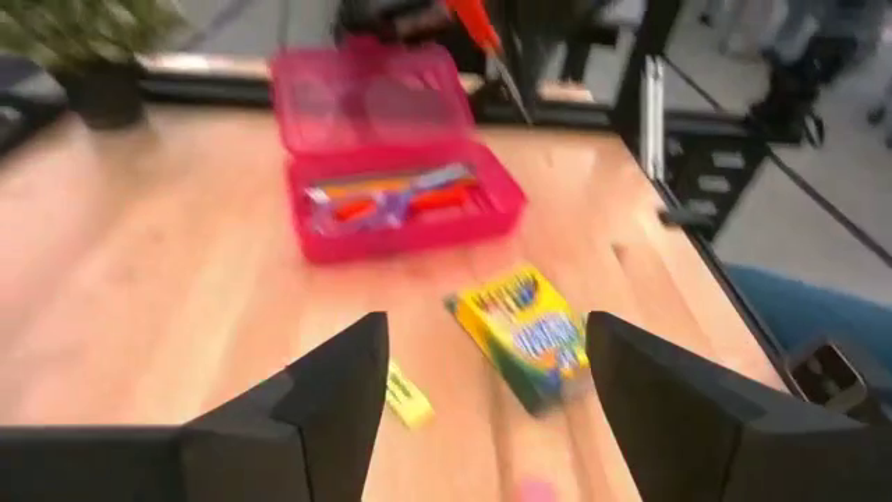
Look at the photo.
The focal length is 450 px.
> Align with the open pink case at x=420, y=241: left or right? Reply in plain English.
Looks like left.
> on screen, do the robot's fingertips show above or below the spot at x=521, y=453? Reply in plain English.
In the picture, the robot's fingertips are above the spot at x=521, y=453.
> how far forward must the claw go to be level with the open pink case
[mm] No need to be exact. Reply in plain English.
Close to 287 mm.
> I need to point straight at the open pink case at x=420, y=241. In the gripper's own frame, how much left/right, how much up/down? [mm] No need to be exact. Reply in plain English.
The gripper should go 37 mm left and 71 mm down.
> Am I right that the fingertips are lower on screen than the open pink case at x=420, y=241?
Yes.
